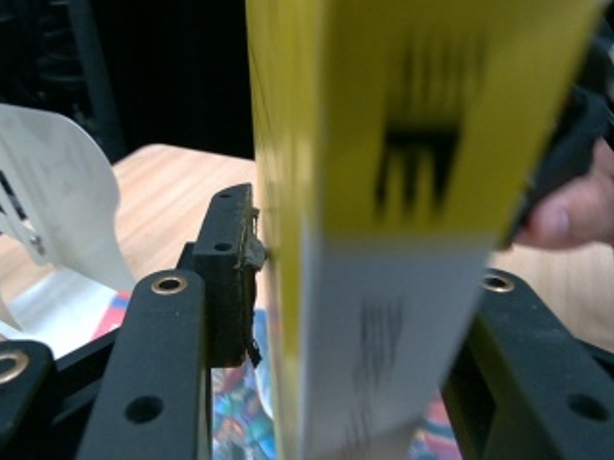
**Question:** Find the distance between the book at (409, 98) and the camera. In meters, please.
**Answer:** About 0.037 meters.

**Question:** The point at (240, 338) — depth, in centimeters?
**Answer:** The point at (240, 338) sits about 8.6 centimeters away.

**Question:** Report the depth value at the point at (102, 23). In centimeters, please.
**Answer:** The point at (102, 23) sits about 118.4 centimeters away.

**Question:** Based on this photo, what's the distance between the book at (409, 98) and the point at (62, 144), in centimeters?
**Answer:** About 30.7 centimeters.

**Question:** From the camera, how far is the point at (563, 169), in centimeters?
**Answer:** Depth: 18.0 centimeters.

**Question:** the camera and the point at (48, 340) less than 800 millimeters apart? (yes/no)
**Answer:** yes

